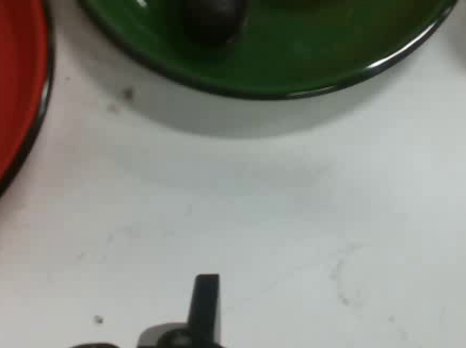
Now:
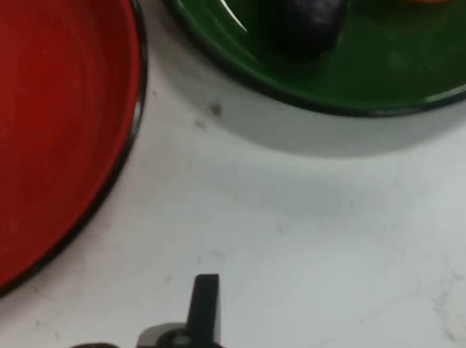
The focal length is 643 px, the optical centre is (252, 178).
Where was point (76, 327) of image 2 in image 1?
out of view
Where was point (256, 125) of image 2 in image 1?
[167, 108]
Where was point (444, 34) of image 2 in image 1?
[344, 21]
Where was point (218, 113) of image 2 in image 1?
[130, 97]
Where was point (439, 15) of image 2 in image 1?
[340, 3]
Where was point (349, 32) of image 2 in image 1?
[256, 19]
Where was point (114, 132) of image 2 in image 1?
[24, 115]
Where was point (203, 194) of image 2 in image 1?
[115, 174]
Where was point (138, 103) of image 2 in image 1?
[45, 87]
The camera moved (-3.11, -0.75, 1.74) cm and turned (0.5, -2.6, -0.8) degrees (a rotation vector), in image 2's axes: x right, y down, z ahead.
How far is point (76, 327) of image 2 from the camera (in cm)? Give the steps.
Same point in image 1: out of view, so can't triangulate
Estimated depth ≈ 30.1 cm
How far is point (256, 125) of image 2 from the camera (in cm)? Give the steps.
Same point in image 1: (167, 108)
Lens distortion: small
Corrected for the turn = (167, 108) rotated by (-0.5, 2.6, 0.8) degrees = (198, 113)
Parallax in x = 198 - 256 = -58 px
Pixels from centre = 198 - 252 = -54 px
Depth = (focal length * move right - pixels from centre * move ahead) / parallax = (643 * (-3.11) - (-54) * 1.74) / (-58) = (-1999.73 - (-93.96)) / (-58) = -1905.77 / (-58) = 32.9 cm
